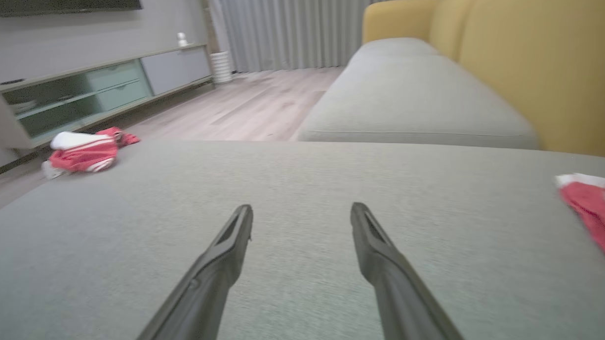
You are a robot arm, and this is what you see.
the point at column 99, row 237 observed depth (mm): 277
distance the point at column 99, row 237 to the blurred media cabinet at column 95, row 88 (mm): 2073
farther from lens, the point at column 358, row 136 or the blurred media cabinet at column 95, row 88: blurred media cabinet at column 95, row 88
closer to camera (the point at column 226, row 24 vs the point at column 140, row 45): point at column 140, row 45
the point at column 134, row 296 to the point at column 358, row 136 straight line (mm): 520
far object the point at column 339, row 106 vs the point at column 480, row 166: point at column 339, row 106
